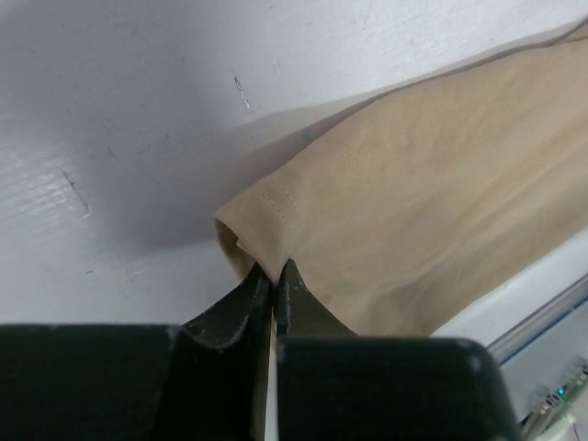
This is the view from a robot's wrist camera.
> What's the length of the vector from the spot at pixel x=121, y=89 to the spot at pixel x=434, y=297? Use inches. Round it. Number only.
9
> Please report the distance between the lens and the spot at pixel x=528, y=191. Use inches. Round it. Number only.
9
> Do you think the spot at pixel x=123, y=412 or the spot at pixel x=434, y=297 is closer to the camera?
spot at pixel x=123, y=412
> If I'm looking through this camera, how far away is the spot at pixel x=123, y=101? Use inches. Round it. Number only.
4
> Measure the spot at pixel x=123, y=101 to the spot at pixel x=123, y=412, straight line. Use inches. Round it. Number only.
4
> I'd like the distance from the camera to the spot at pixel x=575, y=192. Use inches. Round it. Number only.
11
